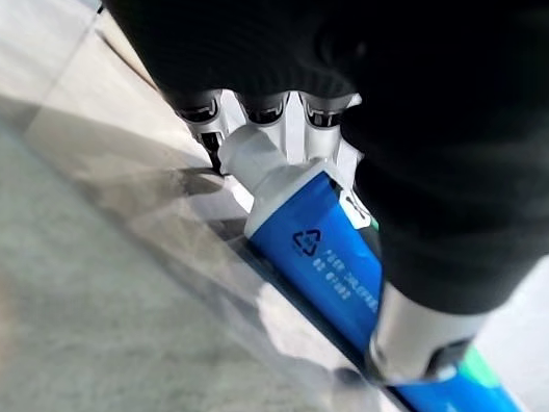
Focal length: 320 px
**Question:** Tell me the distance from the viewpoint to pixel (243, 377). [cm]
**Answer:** about 8.4 cm

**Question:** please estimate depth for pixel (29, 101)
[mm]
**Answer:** about 105 mm

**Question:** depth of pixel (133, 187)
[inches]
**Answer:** about 4.5 in

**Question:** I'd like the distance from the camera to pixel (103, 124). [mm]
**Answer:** about 130 mm

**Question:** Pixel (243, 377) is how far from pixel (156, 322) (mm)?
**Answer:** about 29 mm

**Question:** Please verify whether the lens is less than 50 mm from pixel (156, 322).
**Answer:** no

